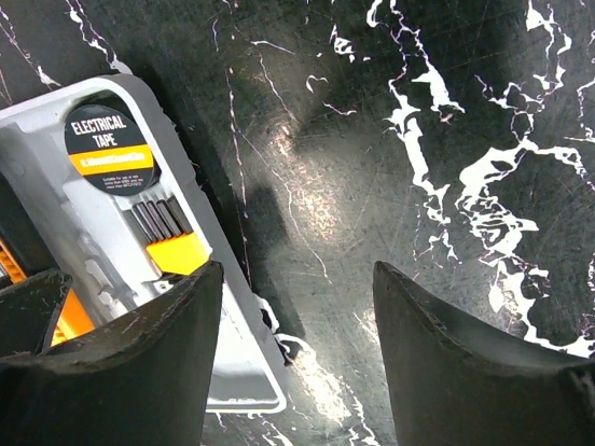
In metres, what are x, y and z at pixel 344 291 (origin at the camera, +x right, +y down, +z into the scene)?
(0.024, 0.035, 0.218)

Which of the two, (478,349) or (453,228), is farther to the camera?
(453,228)

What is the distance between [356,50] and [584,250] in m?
0.127

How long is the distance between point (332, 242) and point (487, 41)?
0.106 m

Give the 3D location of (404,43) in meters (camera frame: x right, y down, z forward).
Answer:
(0.038, -0.064, 0.149)

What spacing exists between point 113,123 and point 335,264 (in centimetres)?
11.9

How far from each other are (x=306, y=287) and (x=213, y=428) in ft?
0.573

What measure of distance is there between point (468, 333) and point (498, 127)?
103 mm

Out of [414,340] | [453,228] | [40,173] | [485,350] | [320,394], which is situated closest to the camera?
[485,350]

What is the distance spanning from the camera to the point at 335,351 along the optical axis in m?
0.245

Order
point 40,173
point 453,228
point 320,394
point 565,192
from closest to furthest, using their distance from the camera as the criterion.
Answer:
point 565,192
point 453,228
point 40,173
point 320,394

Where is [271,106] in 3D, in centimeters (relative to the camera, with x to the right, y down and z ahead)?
(-1.1, -4.8, 17.3)

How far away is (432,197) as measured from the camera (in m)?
0.179

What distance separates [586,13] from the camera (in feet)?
0.432

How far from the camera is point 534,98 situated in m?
0.148

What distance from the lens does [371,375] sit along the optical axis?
0.249 m

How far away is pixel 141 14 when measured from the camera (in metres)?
0.165

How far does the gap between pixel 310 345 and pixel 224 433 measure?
136mm

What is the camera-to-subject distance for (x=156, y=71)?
6.96 inches

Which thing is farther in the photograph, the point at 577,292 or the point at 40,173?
the point at 40,173

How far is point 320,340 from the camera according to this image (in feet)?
0.798

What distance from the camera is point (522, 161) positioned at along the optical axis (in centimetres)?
16.1

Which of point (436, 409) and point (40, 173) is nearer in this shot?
point (436, 409)
